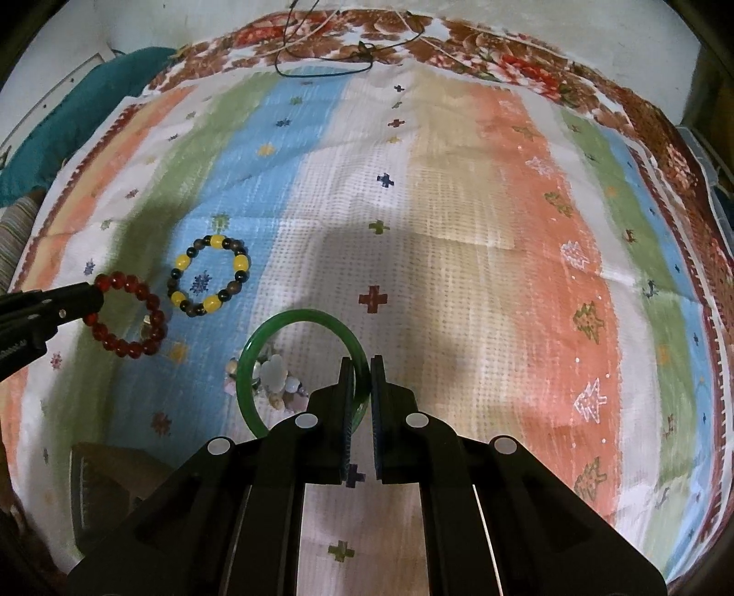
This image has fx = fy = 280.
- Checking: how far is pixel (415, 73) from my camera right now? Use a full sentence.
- The camera's distance to pixel (415, 73) comes out to 13.8 in.
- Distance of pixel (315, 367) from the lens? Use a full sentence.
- The distance between the lens and pixel (315, 367) is 6.8 in.
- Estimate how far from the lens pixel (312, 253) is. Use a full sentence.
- Pixel (312, 253) is at a depth of 8.1 in.
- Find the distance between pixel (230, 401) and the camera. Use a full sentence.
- The depth at pixel (230, 401) is 6.4 in.
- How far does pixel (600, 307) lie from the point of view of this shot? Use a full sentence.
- Measured from the camera, pixel (600, 307) is 7.6 in away.
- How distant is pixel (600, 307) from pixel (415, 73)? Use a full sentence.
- Measured in 3D, the distance from pixel (415, 73) to pixel (600, 307) is 17.0 in.
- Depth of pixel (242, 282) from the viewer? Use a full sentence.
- Seen from the camera, pixel (242, 282) lies at a depth of 7.8 in.
